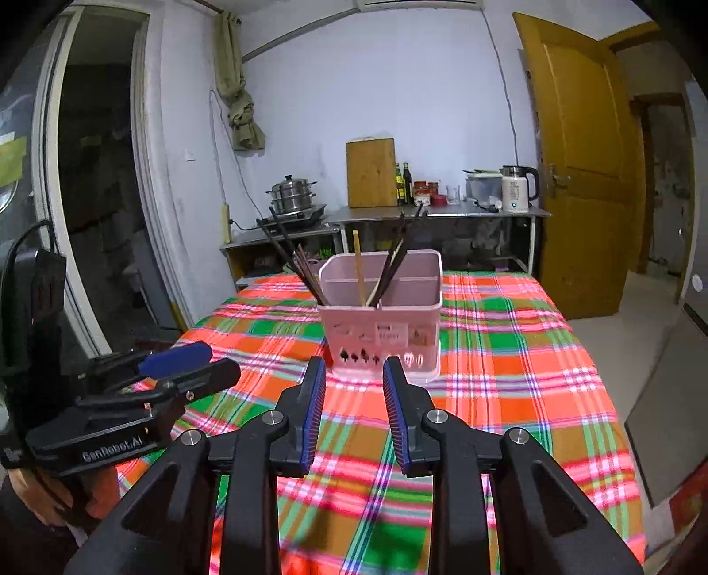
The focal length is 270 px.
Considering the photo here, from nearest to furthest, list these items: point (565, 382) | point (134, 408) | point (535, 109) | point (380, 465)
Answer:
point (134, 408) < point (380, 465) < point (565, 382) < point (535, 109)

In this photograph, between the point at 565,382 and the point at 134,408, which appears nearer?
the point at 134,408

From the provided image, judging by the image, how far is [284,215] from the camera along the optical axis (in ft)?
4.699

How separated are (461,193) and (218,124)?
1.591 meters

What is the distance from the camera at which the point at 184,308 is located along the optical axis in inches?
52.98

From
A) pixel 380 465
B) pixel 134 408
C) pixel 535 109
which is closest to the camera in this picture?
pixel 134 408

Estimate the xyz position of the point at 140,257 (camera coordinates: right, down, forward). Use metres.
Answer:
(-1.614, -0.300, 1.610)

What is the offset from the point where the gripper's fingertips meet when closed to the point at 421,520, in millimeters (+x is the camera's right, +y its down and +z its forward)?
(58, 154, 39)

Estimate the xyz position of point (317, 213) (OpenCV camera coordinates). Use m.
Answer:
(-0.198, -0.486, 1.530)

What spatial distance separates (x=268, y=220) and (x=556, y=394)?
1510 millimetres

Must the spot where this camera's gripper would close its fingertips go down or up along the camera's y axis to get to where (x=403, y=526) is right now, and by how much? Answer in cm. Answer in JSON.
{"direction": "down", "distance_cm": 15.8}

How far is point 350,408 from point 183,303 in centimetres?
139.4

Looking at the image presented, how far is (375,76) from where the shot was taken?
1.302 metres

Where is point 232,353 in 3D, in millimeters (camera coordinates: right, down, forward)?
(-206, 98, 431)

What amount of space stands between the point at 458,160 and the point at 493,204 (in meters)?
0.387

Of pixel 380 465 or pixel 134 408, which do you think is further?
pixel 380 465

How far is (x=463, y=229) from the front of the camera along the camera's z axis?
1554 millimetres

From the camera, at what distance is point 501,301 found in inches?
17.67

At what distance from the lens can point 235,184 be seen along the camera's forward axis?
1.536 meters

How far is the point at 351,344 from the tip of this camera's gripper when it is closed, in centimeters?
20.6

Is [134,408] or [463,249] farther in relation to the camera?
[463,249]

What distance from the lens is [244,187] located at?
1.612 m

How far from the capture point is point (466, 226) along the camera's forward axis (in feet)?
5.056

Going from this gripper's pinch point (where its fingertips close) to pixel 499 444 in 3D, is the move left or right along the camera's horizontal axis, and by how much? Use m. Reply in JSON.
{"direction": "right", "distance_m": 0.044}

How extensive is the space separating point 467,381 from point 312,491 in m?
0.222

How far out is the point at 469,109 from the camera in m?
1.282

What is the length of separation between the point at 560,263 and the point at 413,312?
1.509 metres
